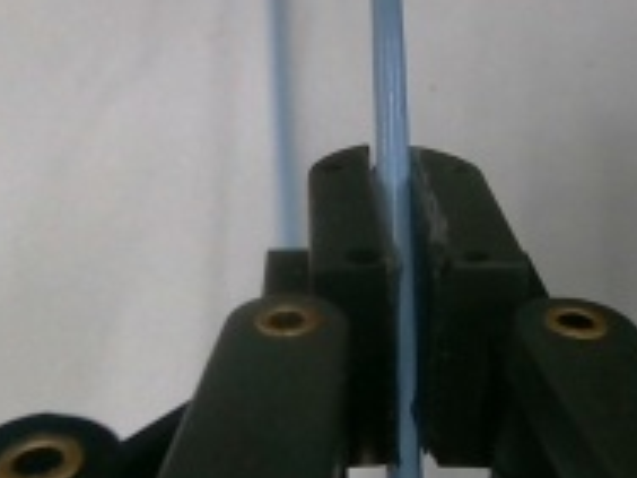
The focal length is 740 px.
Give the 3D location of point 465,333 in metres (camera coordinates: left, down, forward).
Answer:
(-0.018, 0.011, 0.087)

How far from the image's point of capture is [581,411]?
65 mm

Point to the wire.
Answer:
(398,28)

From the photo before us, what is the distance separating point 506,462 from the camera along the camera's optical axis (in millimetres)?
84

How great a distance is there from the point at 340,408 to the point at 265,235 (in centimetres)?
17.0

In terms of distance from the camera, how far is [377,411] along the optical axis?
0.295 feet

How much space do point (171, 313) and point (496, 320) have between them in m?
0.14

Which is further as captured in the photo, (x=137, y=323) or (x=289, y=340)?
(x=137, y=323)

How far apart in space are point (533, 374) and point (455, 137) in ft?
0.70

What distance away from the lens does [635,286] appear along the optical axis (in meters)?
0.25

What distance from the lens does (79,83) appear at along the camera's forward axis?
0.857ft

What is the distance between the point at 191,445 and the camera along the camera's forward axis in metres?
0.06

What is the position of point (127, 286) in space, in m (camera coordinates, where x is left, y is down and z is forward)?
(0.056, 0.014, 0.218)

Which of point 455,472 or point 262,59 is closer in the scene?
point 455,472

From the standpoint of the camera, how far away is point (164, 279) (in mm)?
221

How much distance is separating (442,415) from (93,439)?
43mm

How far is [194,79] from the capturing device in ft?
0.89

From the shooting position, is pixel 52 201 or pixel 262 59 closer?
pixel 52 201
